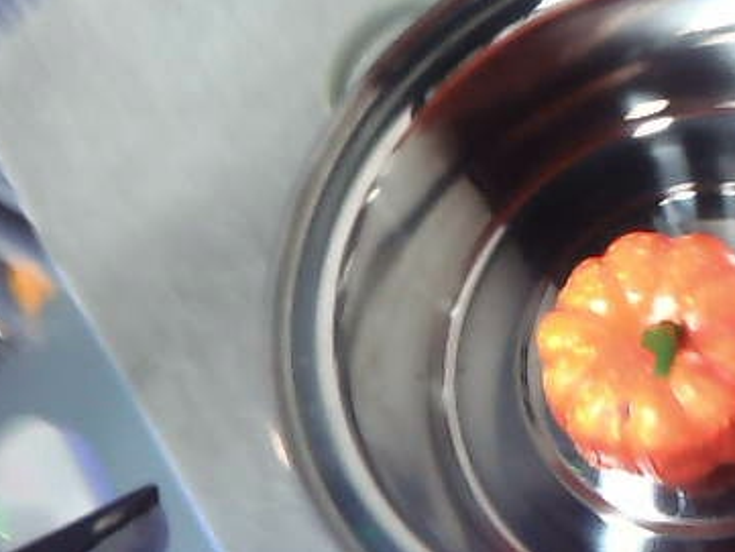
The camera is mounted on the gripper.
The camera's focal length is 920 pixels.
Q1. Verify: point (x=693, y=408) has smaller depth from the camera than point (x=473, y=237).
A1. yes

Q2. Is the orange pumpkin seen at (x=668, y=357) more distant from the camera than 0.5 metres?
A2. no

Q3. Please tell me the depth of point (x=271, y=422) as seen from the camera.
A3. 0.450 metres

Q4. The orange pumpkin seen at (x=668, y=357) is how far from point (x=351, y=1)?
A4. 0.363 metres

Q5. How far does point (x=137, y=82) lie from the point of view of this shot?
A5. 0.615 metres

